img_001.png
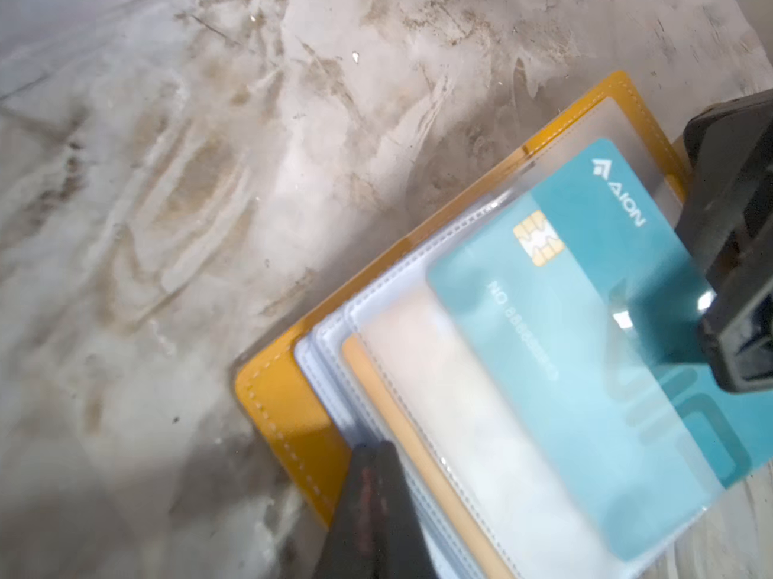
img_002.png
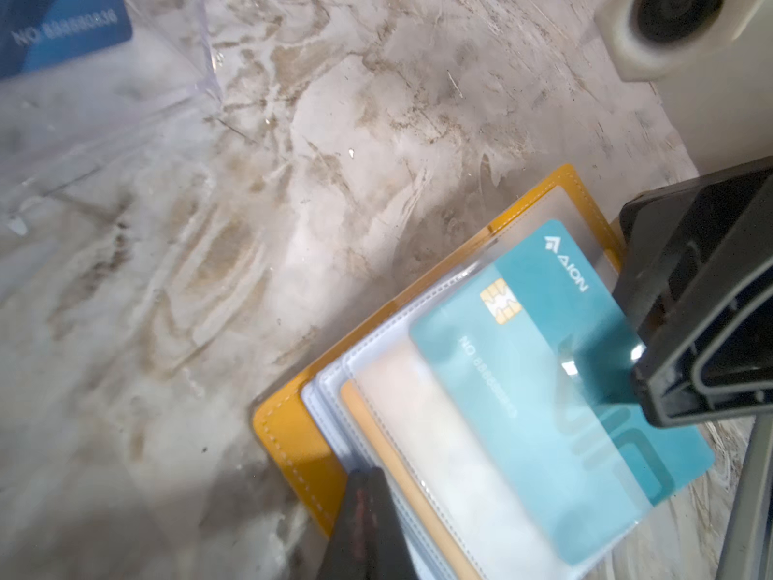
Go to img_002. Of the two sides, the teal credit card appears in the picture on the right.
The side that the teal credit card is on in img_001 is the right.
